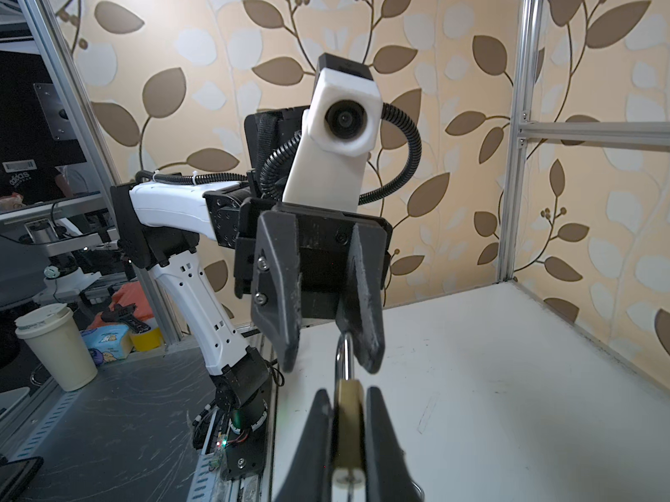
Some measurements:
Measured in 3D, the distance from pixel (129, 243) to pixel (577, 204) is 88.7 centimeters.
Measured in 3D, the distance from pixel (589, 137) to pixel (573, 277) is 31.2 centimeters.
Measured in 3D, the distance from pixel (589, 366) to pixel (568, 275) is 21.5 centimeters.
The depth of pixel (568, 275) is 67.9 centimeters.
